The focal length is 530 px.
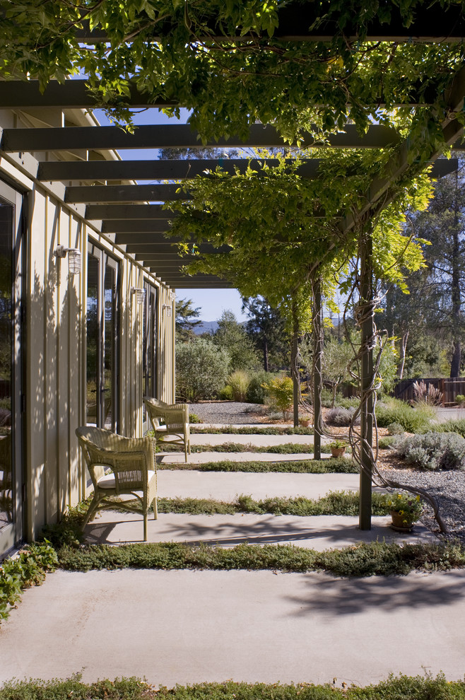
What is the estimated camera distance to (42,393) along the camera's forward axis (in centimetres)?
402

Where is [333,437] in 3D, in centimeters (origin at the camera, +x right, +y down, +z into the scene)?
(120, 103, 623)

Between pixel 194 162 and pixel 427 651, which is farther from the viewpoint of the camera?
pixel 194 162

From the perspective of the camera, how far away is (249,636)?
278 centimetres

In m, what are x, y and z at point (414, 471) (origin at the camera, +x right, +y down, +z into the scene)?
(2.32, 1.55, 6.73)

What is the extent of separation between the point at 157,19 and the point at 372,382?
3.21 metres

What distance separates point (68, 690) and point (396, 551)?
2.43 meters

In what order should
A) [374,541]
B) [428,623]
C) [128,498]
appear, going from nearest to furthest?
1. [428,623]
2. [374,541]
3. [128,498]

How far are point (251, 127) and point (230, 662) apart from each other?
315 centimetres

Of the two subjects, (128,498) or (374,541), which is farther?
(128,498)

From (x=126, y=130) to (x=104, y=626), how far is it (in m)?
2.88

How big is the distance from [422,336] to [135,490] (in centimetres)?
2073

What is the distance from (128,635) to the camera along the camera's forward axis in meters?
2.79

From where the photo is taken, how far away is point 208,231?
5.56 metres

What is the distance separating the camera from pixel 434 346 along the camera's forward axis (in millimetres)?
23438

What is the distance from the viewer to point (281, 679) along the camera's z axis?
7.77 feet

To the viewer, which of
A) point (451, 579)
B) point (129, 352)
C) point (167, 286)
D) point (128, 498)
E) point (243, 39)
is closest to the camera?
point (243, 39)

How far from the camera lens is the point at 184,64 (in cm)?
244

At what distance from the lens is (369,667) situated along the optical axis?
2461 mm

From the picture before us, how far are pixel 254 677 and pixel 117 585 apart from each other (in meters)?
1.30

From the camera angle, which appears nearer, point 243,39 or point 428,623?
point 243,39

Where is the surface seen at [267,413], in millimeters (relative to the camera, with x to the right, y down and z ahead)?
(879, 1608, 13266)

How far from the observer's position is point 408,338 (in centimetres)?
2295
